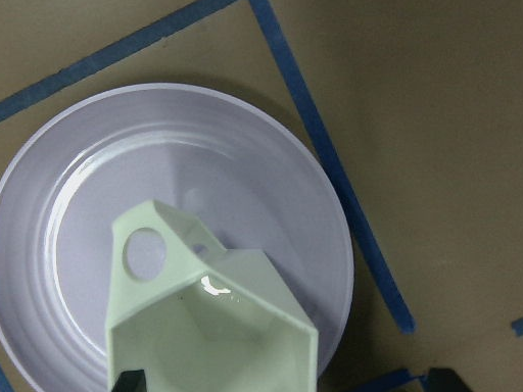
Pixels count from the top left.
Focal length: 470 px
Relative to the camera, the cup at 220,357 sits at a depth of 10 inches.
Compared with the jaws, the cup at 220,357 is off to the left.
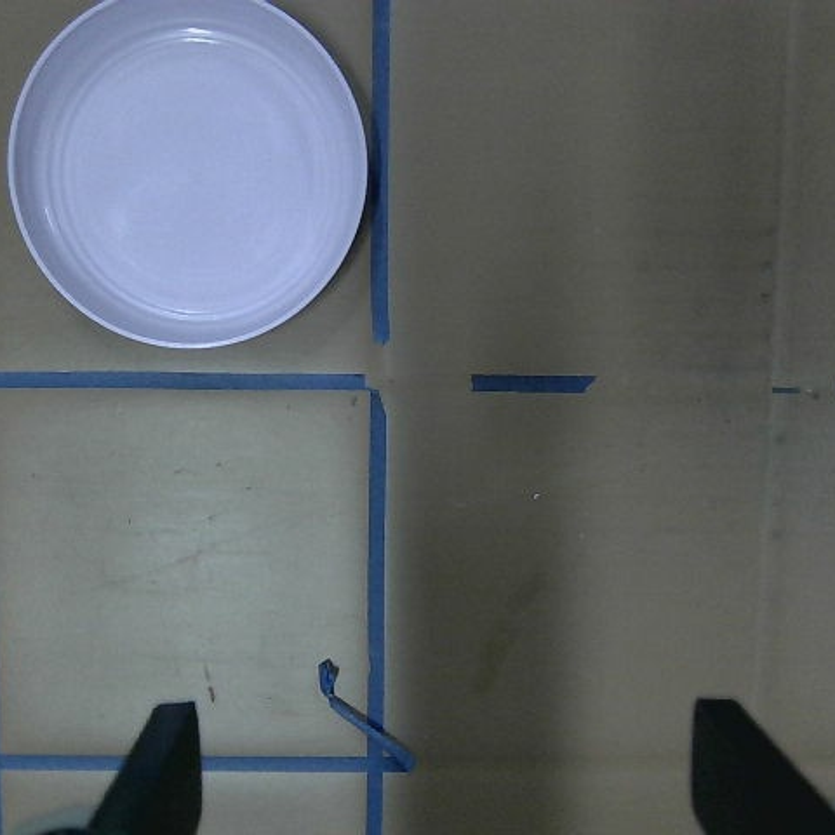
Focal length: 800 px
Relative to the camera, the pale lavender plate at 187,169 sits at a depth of 18 inches.
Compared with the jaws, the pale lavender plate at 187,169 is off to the left.
